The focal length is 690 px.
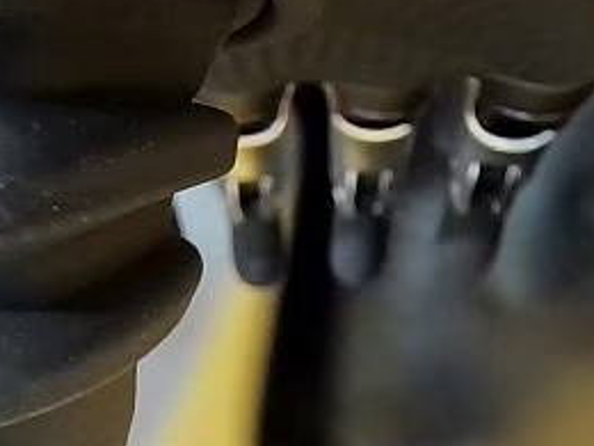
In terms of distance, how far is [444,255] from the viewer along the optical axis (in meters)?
0.150

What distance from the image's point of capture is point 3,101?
5.3 cm

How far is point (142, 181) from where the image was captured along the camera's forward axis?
0.060 metres

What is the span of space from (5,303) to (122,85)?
0.021 metres

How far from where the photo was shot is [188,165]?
0.065 meters

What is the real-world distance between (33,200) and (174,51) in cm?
1.9

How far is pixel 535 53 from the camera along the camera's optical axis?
0.294 ft

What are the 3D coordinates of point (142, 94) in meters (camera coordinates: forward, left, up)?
(0.062, 0.013, 0.011)

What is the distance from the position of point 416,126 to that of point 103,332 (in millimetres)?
77

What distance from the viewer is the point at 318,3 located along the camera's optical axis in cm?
7.5

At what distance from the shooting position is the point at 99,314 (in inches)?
2.41

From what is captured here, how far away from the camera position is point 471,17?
84 mm

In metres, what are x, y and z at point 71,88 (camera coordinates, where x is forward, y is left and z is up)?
(0.056, 0.018, 0.010)

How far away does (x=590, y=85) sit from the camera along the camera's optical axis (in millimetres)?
101

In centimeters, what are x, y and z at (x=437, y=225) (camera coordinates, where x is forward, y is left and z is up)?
(14.8, -2.9, -0.1)
